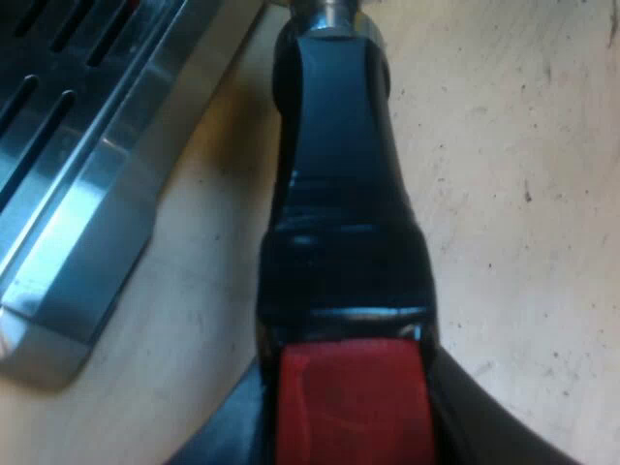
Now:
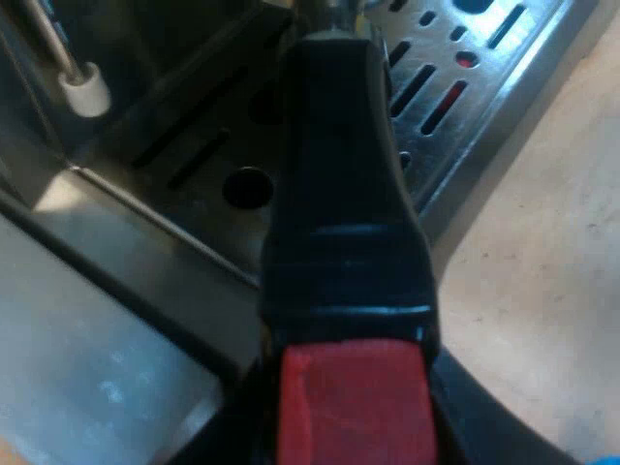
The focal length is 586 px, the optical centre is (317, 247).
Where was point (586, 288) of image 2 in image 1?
hidden
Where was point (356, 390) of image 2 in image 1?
moved
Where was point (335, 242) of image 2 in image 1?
moved
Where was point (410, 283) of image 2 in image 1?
on the gripper
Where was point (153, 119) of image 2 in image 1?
out of view
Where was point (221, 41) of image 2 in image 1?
out of view
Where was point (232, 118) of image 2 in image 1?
out of view
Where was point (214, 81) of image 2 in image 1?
out of view
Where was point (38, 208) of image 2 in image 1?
out of view
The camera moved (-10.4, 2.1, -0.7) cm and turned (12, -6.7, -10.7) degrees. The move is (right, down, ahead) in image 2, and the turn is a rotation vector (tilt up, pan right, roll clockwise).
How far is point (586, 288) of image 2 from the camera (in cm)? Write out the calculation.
Same point in image 1: hidden, so can't triangulate
Estimated depth ~ 27.3 cm
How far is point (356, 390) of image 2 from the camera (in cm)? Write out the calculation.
Same point in image 1: it moved, so can't triangulate
Estimated depth ~ 8.2 cm
